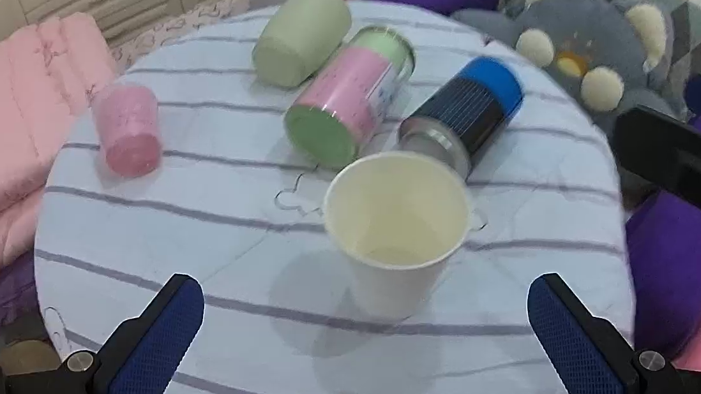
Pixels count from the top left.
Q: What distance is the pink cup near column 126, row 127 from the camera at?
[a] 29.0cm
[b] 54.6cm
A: [a] 29.0cm
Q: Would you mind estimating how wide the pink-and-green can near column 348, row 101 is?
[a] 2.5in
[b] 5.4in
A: [a] 2.5in
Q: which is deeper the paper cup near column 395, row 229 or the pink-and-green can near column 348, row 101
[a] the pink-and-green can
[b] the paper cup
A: [a] the pink-and-green can
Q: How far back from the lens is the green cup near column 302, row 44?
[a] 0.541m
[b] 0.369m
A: [b] 0.369m
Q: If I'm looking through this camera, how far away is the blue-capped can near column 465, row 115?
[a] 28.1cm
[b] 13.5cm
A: [a] 28.1cm
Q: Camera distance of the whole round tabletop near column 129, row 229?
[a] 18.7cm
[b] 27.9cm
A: [b] 27.9cm
